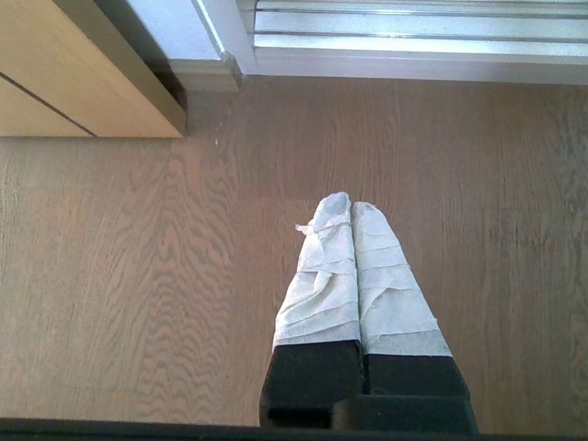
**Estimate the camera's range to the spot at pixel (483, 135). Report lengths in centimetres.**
63.8 cm

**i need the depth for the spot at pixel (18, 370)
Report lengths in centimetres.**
63.8 cm

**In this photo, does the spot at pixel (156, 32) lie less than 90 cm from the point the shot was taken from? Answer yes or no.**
yes

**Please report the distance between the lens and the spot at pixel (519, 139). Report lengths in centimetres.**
63.2 cm

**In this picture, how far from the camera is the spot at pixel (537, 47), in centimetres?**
57.6 cm

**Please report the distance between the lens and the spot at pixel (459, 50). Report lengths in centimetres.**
59.1 cm

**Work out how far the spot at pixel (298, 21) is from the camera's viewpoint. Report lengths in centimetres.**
63.1 cm

